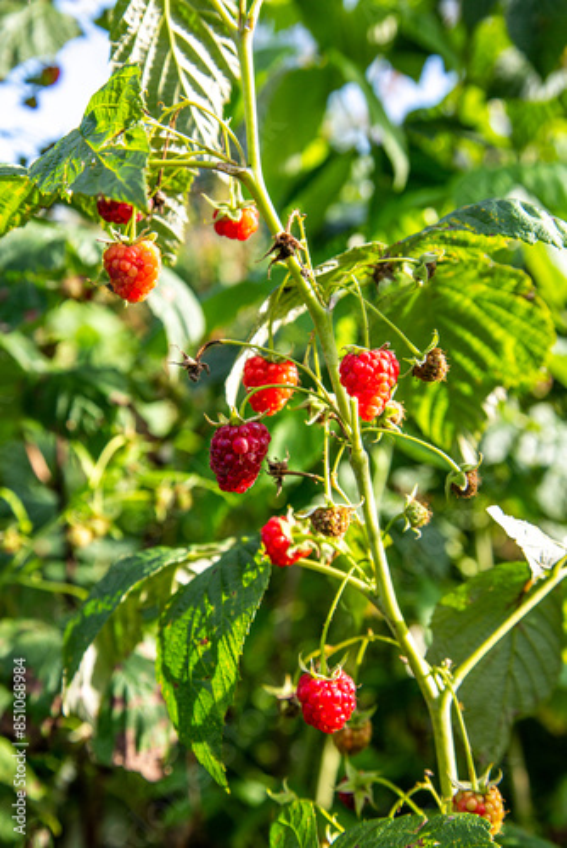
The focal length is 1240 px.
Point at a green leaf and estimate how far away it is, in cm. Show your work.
Pixel: (209, 648)
Endpoints: (197, 758), (235, 546)
Size in the image = √((235 - 197)² + (758 - 546)²) = 215 px
True size ≈ 6.7 cm
Depth = focal length × true size / size in the image = 1240 × 6.7 / 215 = 38.6 cm
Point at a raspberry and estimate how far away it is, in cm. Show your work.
Pixel: (238, 455)
Endpoints: (224, 490), (252, 421)
Size in the image = √((252 - 224)² + (490 - 421)²) = 74 px
True size ≈ 2.2 cm
Depth = focal length × true size / size in the image = 1240 × 2.2 / 74 = 36.9 cm
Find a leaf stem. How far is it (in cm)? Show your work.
Pixel: (416, 441)
Endpoints: (367, 428), (460, 468)
Size in the image = √((460 - 367)² + (468 - 428)²) = 101 px
True size ≈ 3.0 cm
Depth = focal length × true size / size in the image = 1240 × 3.0 / 101 = 36.8 cm
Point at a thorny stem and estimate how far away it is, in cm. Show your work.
Pixel: (330, 619)
Endpoints: (321, 672), (353, 567)
Size in the image = √((353 - 321)² + (672 - 567)²) = 110 px
True size ≈ 3.3 cm
Depth = focal length × true size / size in the image = 1240 × 3.3 / 110 = 37.2 cm
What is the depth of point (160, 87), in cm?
41.7
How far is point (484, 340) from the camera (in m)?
0.442
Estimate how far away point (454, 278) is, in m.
0.429
